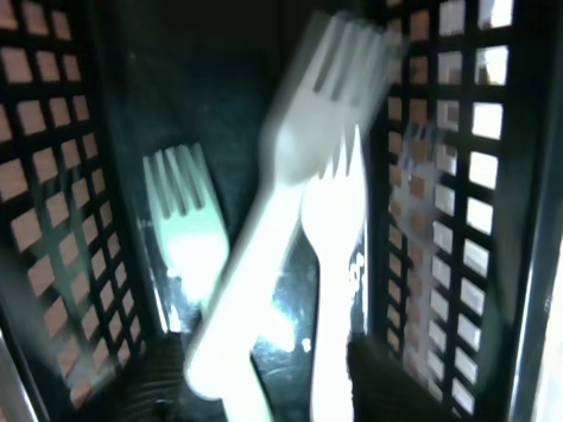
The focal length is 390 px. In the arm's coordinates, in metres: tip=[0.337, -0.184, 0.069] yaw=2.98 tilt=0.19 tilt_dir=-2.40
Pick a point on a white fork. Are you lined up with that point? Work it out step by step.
White fork: at (333, 214)
Going straight down, the gripper lands at: (240, 250)
Error right in the picture ≈ 0.037 m
Error up in the picture ≈ 0.014 m
Picture right, in the arm's axes = (cos(yaw), sin(yaw)) = (cos(2.98), sin(2.98)) = (-0.987, 0.161)
Picture up, in the arm's axes = (-sin(yaw), cos(yaw)) = (-0.161, -0.987)
Move = error right × picture right + error up × picture up = 0.037 × (-0.987, 0.161) + 0.014 × (-0.161, -0.987) = (-0.039, -0.008) m
Target = tip + move = (0.337, -0.184) + (-0.039, -0.008) = (0.298, -0.192) m
Length of the move = √((-0.039)² + (-0.008)²) = 0.040 m
Lined up (within 0.02 m)? 0.040 ≥ 0.02, so no
